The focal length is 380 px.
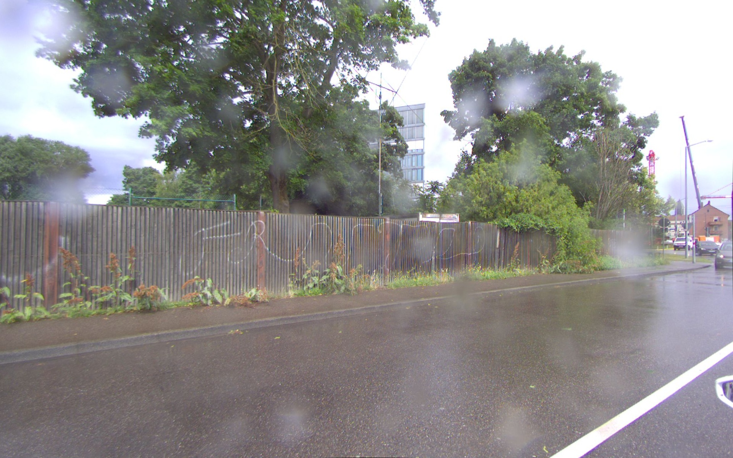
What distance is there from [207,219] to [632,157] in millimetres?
30643

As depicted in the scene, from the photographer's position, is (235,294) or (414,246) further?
(414,246)

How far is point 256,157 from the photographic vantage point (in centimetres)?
1677

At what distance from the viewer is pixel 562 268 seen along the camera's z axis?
1690 centimetres

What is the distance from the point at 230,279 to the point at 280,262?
1.30 meters

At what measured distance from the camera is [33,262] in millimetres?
6904

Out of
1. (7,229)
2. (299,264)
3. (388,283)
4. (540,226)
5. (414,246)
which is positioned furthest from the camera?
(540,226)

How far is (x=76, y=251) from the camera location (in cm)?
723

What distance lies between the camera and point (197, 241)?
28.0 feet

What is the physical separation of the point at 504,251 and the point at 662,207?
31.5 meters

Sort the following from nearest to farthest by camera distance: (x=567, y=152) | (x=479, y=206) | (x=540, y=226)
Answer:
(x=540, y=226) → (x=479, y=206) → (x=567, y=152)

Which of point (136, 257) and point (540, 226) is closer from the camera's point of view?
point (136, 257)

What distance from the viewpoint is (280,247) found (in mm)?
9716

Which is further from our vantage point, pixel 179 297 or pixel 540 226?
pixel 540 226

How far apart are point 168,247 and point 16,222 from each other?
8.15 feet

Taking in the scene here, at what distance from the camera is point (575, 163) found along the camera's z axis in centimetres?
2439

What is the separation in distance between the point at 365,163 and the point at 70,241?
1054 inches

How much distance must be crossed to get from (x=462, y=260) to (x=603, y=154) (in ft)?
64.0

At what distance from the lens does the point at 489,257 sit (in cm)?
1485

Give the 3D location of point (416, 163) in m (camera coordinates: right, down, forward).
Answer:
(9.94, -14.00, 79.73)

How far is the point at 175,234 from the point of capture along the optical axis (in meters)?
8.28

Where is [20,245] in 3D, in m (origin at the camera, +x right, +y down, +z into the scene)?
(-6.32, 0.24, 6.80)

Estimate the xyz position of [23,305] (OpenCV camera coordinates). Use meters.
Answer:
(-6.02, 1.24, 6.54)
